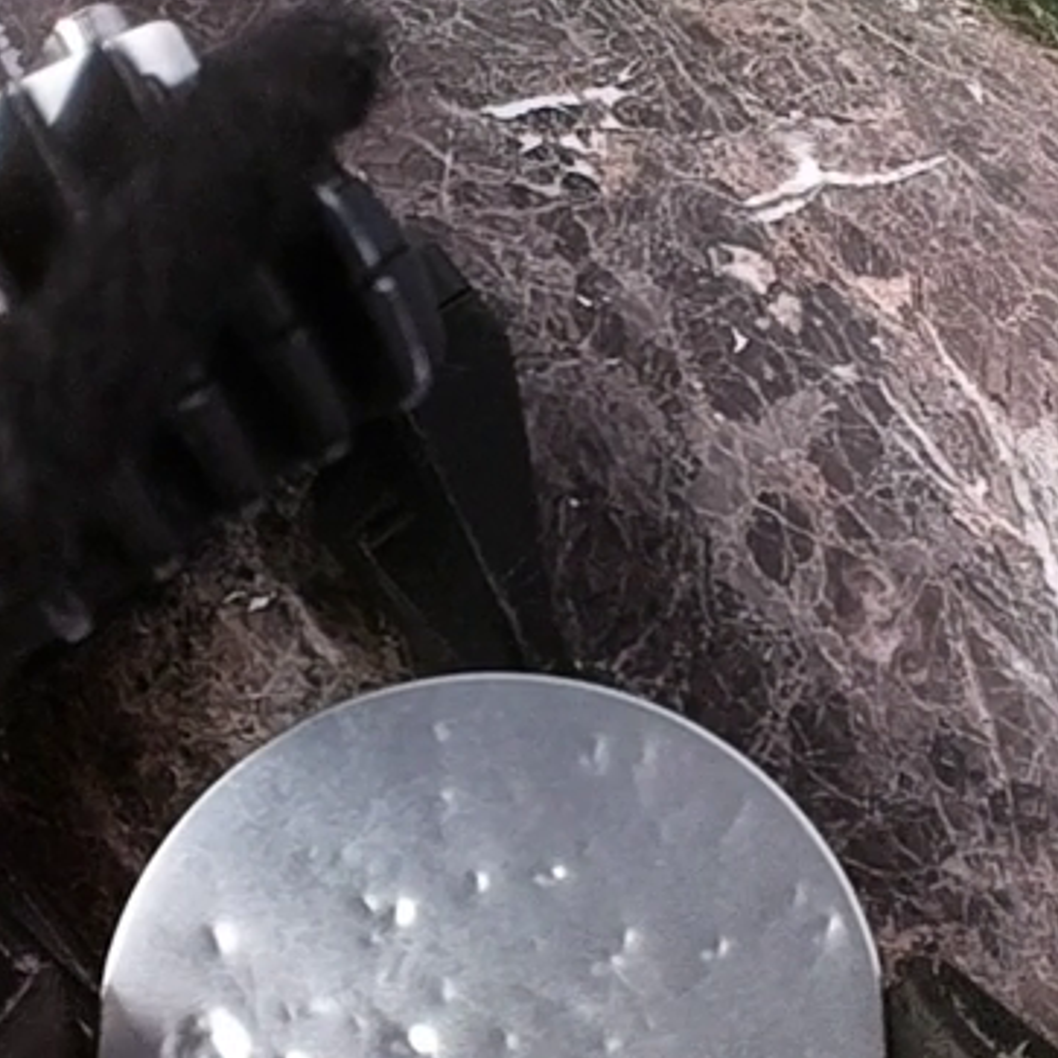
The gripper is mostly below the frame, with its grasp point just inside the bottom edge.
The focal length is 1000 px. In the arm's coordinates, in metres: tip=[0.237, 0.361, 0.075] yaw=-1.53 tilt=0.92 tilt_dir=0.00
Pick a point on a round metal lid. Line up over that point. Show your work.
Round metal lid: at (494, 942)
Where the gripper would land: (480, 1027)
Gap right in the image ≈ 0.000 m
Gap up in the image ≈ 0.009 m
Image right, in the arm's axes = (cos(yaw), sin(yaw)) = (cos(-1.53), sin(-1.53)) = (0.041, -0.999)
Image up, in the arm's axes = (-sin(yaw), cos(yaw)) = (0.999, 0.041)
Move = gap right * image right + gap up * image up = 0.000 * (0.041, -0.999) + 0.009 * (0.999, 0.041) = (0.009, 0.000) m
New position = tip + move = (0.237, 0.361) + (0.009, 0.000) = (0.246, 0.361) m
Length of the move = sqrt(0.009^2 + 0.000^2) = 0.009 m
Lined up already (within 0.02 m)? 0.009 < 0.02, so yes
